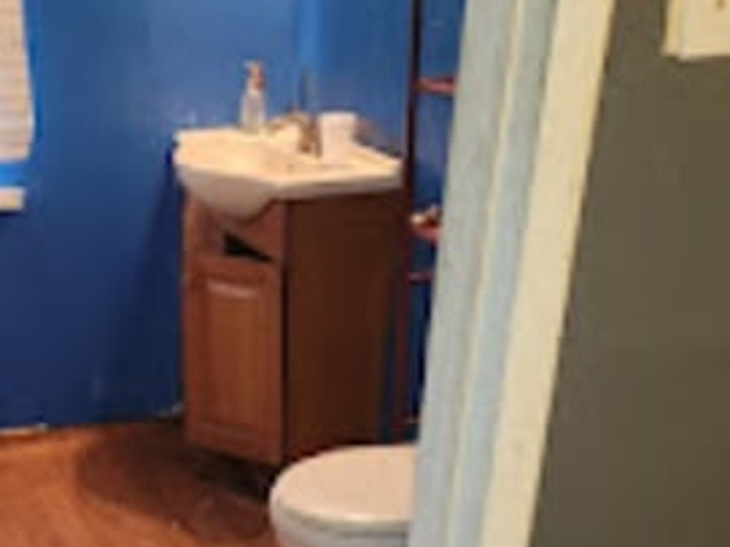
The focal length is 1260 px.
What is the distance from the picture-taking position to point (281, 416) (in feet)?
9.93

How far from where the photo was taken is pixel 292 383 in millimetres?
3013

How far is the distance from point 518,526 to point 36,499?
6.18 ft

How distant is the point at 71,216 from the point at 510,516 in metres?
2.16

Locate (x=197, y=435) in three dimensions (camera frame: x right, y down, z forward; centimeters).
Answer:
(-43, 42, 323)

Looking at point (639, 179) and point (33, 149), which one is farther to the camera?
point (33, 149)

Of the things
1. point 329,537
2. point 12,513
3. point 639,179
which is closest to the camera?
point 639,179

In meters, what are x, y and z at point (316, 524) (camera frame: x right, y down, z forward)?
(-0.08, 0.43, 2.13)

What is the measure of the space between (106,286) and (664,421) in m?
2.19

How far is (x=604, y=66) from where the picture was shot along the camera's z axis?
1.31 meters

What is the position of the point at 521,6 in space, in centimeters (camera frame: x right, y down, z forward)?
(15, -25, 127)

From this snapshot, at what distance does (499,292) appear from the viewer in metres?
1.35

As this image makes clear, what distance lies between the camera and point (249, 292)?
9.87 feet

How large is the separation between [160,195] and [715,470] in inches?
85.2

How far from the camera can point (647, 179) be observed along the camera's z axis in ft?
4.53

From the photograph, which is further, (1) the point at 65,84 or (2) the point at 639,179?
(1) the point at 65,84

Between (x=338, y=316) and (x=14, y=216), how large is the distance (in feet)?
3.00

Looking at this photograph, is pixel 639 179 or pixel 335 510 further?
pixel 335 510

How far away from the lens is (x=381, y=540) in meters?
2.12

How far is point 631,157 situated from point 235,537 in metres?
1.80

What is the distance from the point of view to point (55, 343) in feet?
11.0

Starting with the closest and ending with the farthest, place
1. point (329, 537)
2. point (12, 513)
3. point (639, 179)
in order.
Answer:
point (639, 179) → point (329, 537) → point (12, 513)

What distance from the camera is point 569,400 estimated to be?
1.42 metres
